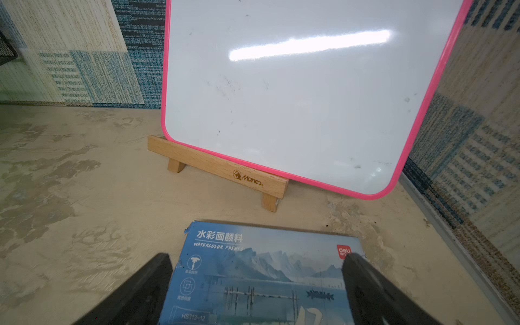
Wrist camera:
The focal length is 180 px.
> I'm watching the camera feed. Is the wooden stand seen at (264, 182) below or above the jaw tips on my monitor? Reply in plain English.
The wooden stand seen at (264, 182) appears above the jaw tips in the image.
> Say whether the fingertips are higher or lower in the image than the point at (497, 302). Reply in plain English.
In the image, the fingertips appear higher than the point at (497, 302).
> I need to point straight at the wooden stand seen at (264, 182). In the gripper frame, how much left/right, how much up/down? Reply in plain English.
Shift 0.007 m right and 0.020 m down.
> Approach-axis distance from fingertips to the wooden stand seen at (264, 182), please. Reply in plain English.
Estimated 0.106 m.
